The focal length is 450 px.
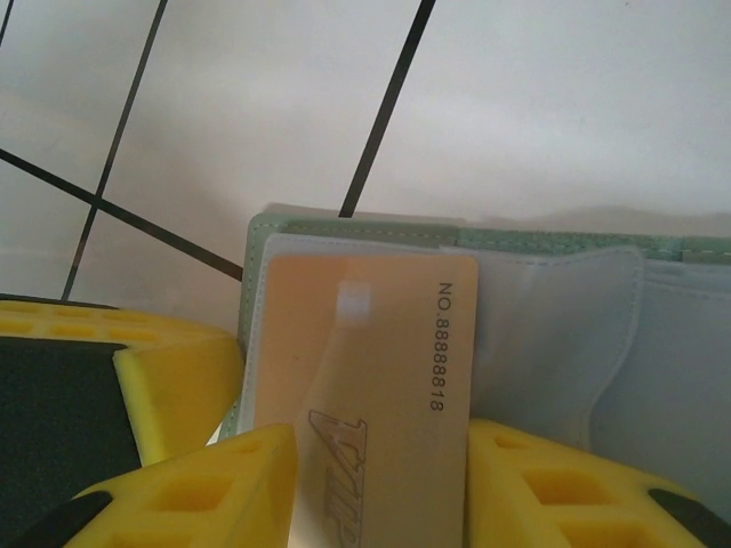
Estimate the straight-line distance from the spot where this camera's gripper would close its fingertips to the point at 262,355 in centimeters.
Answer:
3.5

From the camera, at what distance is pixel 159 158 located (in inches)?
5.93

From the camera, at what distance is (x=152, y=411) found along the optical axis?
0.299 ft

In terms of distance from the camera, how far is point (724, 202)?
84 mm

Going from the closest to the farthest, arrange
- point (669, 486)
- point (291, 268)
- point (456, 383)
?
1. point (669, 486)
2. point (456, 383)
3. point (291, 268)

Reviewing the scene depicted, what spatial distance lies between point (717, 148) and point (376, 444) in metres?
0.088

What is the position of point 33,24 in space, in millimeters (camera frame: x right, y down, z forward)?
(-141, -108, 191)

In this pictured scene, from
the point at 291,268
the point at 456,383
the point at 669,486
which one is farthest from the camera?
the point at 291,268

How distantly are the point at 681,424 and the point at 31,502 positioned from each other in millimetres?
120

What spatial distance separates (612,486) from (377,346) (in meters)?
0.047

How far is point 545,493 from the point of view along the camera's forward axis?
7.1 cm

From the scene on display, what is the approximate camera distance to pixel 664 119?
89 mm

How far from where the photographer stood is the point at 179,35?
152 millimetres

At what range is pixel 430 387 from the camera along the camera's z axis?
3.46 inches

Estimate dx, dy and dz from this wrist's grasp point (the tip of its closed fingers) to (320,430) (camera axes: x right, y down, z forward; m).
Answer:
(-0.012, -0.001, 0.005)

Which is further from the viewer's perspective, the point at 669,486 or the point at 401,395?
the point at 401,395

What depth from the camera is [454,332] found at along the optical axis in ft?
0.286

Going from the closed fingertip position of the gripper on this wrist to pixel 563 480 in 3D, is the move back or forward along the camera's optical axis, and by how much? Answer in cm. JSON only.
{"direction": "back", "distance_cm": 2.3}

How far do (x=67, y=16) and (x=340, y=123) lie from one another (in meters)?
0.143

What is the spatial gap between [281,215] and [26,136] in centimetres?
13.8

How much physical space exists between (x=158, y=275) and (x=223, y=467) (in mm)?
93

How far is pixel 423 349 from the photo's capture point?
0.089 meters

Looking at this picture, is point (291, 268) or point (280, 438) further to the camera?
point (291, 268)

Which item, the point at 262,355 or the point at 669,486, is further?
the point at 262,355

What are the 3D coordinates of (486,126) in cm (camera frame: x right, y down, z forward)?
(2.8, -3.6, 10.5)

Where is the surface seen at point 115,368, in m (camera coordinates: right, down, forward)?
(-0.048, 0.017, 0.087)

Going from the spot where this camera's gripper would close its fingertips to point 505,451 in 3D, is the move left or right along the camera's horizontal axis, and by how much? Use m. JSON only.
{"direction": "right", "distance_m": 0.021}
